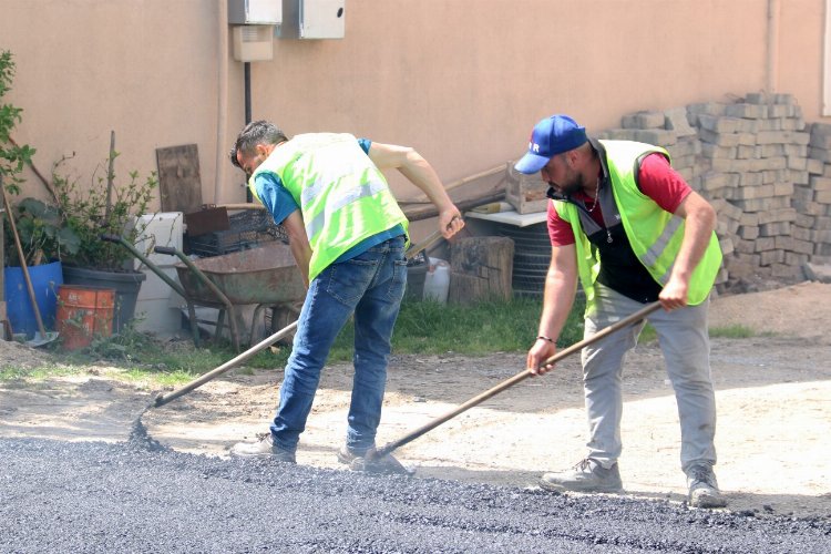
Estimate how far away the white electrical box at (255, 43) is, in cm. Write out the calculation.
Endpoints: (232, 43), (273, 43)
Actual span ≈ 31.2 cm
Span in the image = 273 - 232 = 41 px
Focal length ≈ 1790 px
Depth = focal length * actual span / span in the image = 1790 * 31.2 / 41 = 1362.1 cm
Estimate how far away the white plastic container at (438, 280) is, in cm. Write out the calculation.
Endpoints: (442, 259), (434, 302)
Actual span ≈ 35.5 cm
Span in the image = sqrt((442 - 434)^2 + (302 - 259)^2) = 44 px
Depth = focal length * actual span / span in the image = 1790 * 35.5 / 44 = 1444.2 cm
